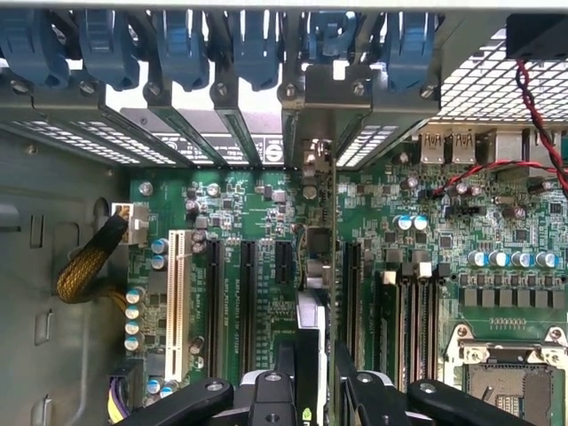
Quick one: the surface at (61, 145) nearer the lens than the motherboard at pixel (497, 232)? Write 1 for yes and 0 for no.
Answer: 1
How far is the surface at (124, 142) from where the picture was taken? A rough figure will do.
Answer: 152 mm
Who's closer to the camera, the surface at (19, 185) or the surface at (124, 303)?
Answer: the surface at (19, 185)
